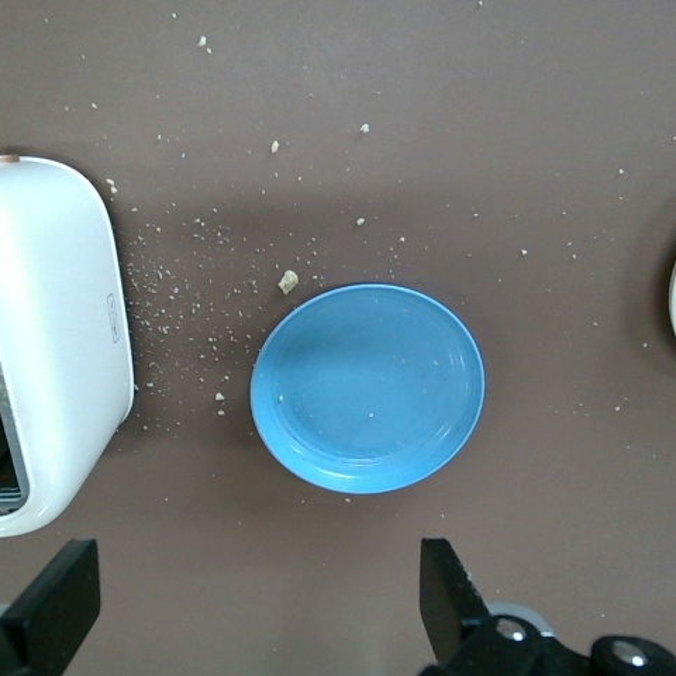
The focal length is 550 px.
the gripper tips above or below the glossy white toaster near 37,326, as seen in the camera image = below
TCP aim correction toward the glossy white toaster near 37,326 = left by 0.134 m and up by 0.060 m
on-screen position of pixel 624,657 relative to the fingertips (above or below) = below
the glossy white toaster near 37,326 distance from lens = 0.301 m
